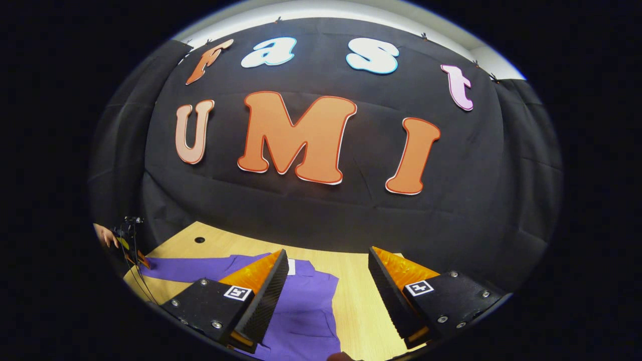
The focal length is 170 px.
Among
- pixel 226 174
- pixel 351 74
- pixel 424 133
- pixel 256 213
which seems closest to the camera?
pixel 351 74

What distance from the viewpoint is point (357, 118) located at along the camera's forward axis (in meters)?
0.438

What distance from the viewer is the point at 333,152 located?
477mm

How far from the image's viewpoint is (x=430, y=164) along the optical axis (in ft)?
1.592

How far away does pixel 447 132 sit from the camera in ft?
1.419

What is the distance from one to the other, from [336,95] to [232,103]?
14.13 inches

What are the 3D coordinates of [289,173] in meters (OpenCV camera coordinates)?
(-0.109, -0.042, 0.513)

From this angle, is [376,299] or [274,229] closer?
[376,299]

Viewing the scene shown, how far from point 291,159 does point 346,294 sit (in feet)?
1.815

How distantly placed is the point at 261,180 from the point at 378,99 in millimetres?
496

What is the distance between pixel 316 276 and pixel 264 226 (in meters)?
0.314

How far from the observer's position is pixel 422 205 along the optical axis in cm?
55.4

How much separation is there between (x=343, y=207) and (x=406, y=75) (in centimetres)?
58.6

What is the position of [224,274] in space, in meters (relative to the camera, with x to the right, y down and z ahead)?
(-0.348, 0.358, 0.408)

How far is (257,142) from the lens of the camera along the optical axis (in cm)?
47.2

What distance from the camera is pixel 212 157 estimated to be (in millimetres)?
508

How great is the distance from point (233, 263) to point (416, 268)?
2.059 feet

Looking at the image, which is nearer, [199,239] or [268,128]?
[268,128]

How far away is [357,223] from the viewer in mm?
597

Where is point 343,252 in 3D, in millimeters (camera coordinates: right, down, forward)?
(97, 368, 700)

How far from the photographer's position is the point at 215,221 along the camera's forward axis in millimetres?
643

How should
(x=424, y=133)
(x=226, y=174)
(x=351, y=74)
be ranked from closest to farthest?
(x=351, y=74)
(x=424, y=133)
(x=226, y=174)

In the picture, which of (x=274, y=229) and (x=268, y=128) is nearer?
(x=268, y=128)
